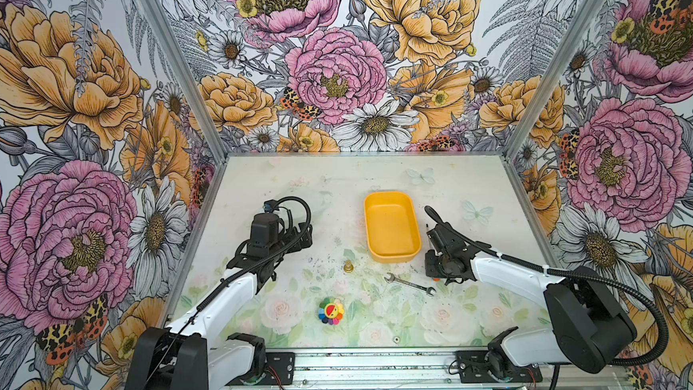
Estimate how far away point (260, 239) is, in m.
0.668
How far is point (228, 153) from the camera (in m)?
1.272
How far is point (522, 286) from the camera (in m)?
0.533
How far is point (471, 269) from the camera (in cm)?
64.0
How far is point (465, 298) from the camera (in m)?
0.872
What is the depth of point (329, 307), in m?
0.836
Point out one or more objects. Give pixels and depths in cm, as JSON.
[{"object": "rainbow flower toy", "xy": [332, 310], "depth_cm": 83.3}]
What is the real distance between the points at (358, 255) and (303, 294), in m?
0.202
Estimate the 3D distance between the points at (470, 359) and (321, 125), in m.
0.887
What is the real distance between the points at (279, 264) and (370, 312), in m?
0.290
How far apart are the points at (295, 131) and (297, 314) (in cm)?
67.2
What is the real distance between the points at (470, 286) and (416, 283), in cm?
16.1
